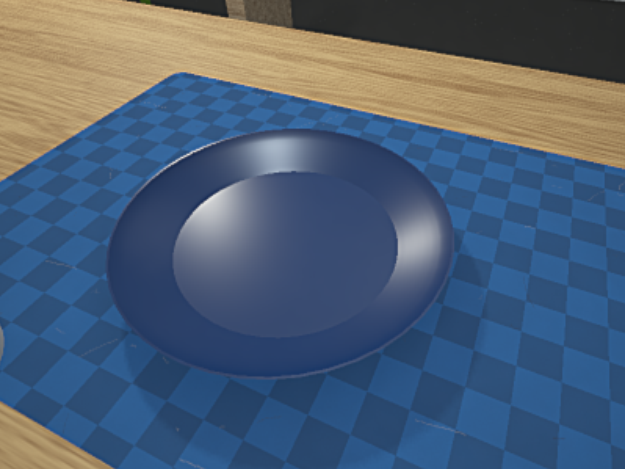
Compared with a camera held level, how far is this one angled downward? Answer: approx. 46 deg
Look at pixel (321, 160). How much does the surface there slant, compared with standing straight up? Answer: approx. 61 deg
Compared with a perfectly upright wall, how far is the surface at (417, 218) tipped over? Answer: approx. 60 deg
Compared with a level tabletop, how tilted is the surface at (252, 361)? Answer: approx. 32 deg
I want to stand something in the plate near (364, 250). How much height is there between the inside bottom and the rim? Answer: approx. 1.9 centimetres
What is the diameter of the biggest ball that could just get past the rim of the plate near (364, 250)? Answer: approx. 20.9 centimetres
